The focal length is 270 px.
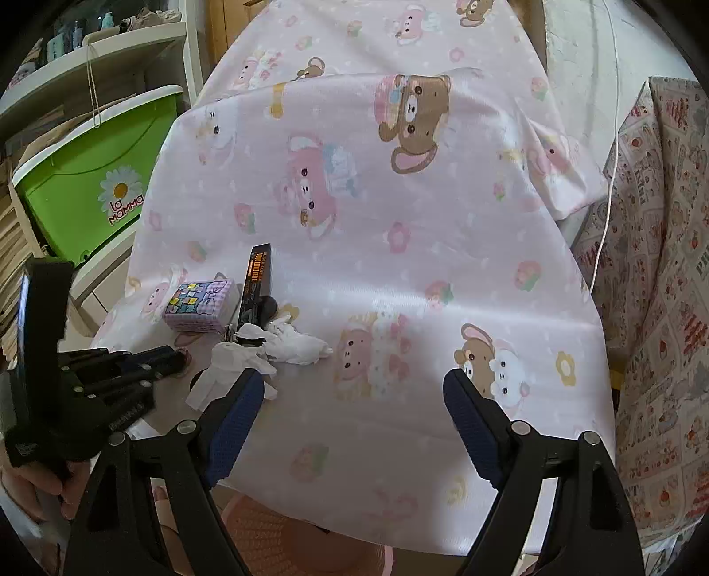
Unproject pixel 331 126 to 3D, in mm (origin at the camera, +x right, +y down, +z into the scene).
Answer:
(-17, -129, 175)

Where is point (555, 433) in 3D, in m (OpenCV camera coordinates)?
(0.153, 0.102, 0.146)

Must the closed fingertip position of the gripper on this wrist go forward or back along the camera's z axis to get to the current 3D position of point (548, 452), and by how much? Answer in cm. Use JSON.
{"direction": "back", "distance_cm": 7.3}

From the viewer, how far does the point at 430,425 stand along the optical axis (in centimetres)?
17.0

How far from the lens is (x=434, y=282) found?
0.235 meters

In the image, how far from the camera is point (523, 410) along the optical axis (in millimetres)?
166

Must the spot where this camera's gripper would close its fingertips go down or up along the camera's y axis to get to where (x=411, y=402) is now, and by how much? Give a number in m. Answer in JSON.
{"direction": "down", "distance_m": 0.039}

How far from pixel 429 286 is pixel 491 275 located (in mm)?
57

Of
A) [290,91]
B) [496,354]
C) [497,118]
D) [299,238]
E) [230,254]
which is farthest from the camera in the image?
[230,254]

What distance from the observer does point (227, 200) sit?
0.237 m

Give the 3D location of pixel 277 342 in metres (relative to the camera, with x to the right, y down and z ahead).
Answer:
(-0.064, 0.036, 0.218)

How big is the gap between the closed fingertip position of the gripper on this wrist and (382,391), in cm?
7.4

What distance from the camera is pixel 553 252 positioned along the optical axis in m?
0.173

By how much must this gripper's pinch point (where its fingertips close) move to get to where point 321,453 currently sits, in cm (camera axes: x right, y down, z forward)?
(-2.3, 6.8, 3.1)

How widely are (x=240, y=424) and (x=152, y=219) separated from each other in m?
0.278

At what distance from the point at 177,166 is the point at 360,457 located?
1.011 feet

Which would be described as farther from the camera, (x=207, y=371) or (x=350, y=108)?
(x=207, y=371)

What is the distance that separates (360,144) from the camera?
0.179m

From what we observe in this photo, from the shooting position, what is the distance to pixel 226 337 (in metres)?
0.230

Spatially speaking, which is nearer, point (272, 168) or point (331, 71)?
point (272, 168)

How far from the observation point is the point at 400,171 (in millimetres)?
185

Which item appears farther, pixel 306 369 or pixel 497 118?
pixel 306 369

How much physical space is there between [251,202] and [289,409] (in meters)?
0.186

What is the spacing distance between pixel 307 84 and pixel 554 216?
0.265 metres

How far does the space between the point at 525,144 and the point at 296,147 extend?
8.52 inches

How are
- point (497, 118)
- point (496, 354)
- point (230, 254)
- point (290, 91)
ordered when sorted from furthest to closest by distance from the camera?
point (230, 254)
point (496, 354)
point (290, 91)
point (497, 118)

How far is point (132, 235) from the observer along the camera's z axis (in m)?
0.419
